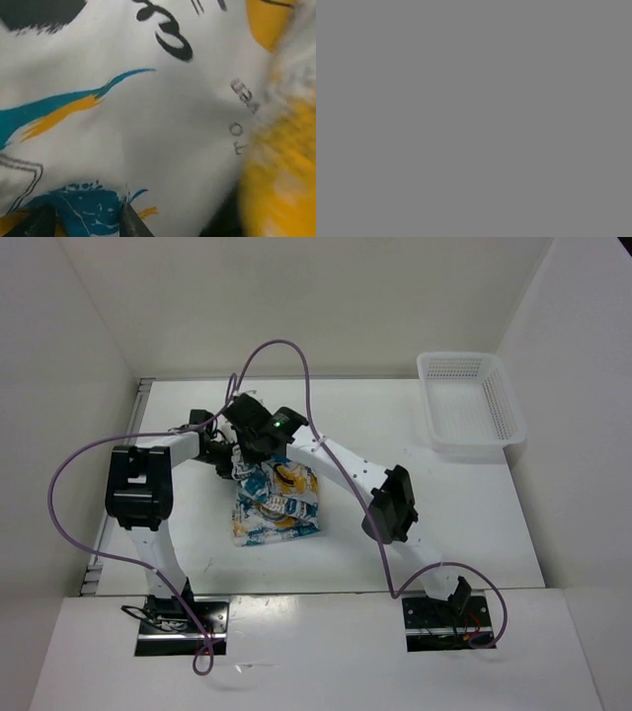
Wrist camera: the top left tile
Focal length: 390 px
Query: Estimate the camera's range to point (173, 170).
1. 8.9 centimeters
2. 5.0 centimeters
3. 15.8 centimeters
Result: 3.
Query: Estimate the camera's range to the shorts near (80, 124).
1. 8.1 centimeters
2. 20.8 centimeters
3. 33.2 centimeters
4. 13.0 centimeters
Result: 4.
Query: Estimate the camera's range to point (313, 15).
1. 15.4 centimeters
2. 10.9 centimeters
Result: 1.
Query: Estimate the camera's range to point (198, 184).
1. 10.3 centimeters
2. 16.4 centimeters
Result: 2.
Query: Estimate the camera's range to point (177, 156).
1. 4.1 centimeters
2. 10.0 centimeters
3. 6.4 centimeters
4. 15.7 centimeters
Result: 4.
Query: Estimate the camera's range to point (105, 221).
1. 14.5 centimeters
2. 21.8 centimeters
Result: 1.
